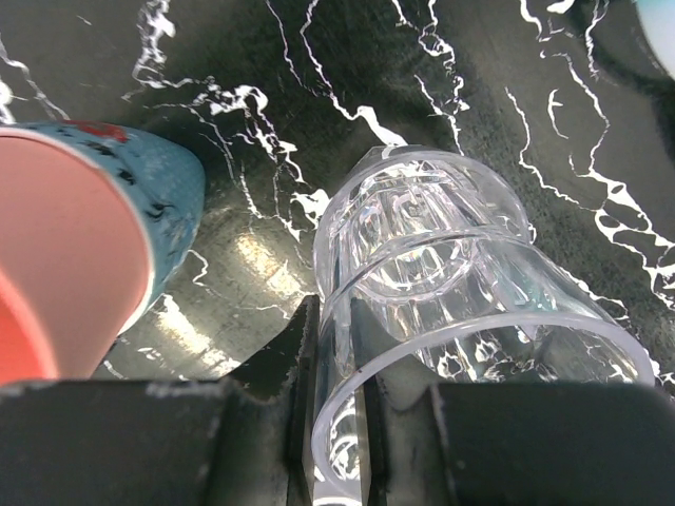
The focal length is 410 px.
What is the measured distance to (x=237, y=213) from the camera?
9.69 inches

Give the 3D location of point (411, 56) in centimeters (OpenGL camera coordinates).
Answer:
(3.6, 10.4, -21.2)

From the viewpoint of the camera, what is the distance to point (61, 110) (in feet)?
0.735

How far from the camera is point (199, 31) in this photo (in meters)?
0.208

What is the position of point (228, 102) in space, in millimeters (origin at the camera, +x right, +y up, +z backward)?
(-61, 83, -222)

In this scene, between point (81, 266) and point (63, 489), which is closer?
point (63, 489)

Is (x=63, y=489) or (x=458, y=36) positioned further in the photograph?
(x=458, y=36)

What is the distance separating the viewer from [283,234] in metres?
0.251

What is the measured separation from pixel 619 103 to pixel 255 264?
0.225 metres

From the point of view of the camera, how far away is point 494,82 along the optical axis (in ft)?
0.711

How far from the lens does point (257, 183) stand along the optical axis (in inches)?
9.41

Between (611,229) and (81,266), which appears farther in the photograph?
(611,229)

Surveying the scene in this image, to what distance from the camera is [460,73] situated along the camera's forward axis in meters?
0.215

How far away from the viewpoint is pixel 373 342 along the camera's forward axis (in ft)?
0.332

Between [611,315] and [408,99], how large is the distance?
19.4 centimetres

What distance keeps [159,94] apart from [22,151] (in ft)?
0.391

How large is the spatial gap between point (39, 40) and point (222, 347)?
20.2 cm

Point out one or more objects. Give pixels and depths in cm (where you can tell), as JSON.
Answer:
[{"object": "clear glass", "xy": [443, 264]}, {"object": "pink tumbler", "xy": [53, 264], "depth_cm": 9.6}]
